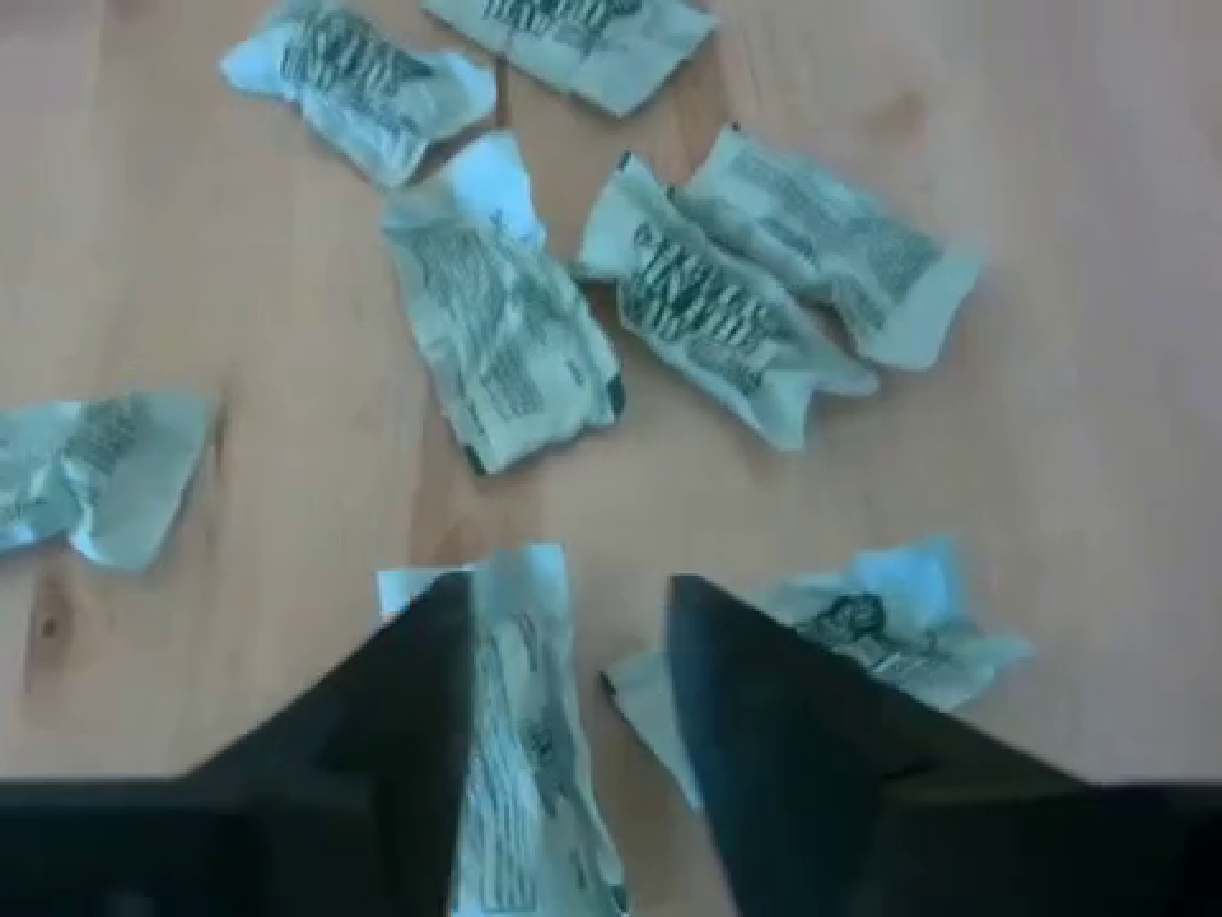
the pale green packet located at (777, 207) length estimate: 2.0 inches
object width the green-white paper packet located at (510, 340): 1.1 inches
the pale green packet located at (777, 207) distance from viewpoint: 5.7 inches
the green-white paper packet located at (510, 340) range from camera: 5.6 inches
